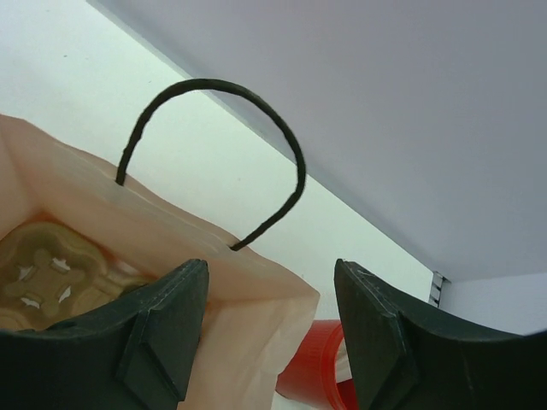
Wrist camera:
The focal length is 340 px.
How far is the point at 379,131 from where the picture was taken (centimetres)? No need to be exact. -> ~49 centimeters
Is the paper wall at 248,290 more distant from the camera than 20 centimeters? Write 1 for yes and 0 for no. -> 1
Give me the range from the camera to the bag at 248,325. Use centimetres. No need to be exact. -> ~26 centimeters
